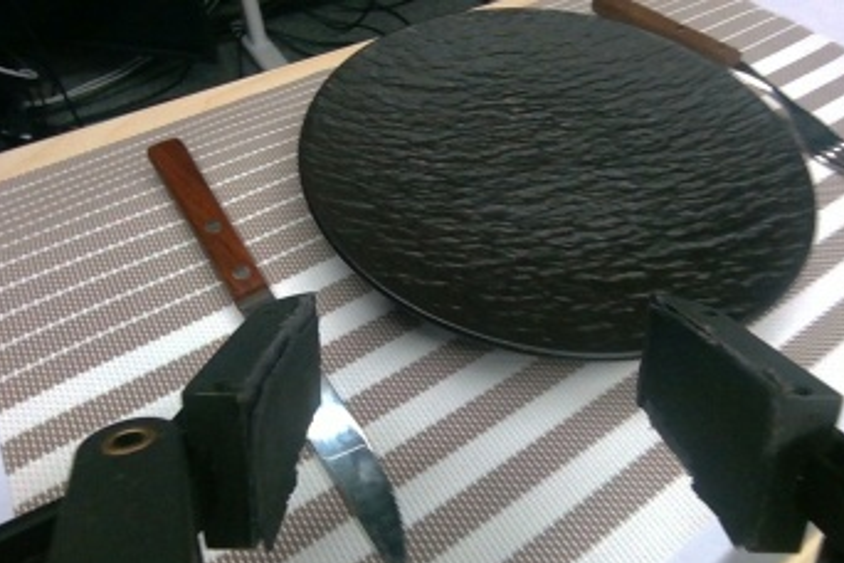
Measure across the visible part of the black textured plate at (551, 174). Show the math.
Real size ≈ 20.1 cm
Opposite edges: (302, 183), (810, 183)
Apparent size = 810 − 302 = 508 px
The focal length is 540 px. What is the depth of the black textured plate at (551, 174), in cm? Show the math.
Distance = focal length × real size / apparent size = 540 × 20.1 / 508 = 21.4 cm
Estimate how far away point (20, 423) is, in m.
0.169
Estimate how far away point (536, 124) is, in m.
0.249
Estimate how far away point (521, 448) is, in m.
0.171
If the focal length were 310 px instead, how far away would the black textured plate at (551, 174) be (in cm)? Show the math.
Distance = focal length × real size / apparent size = 310 × 20.1 / 508 = 12.3 cm
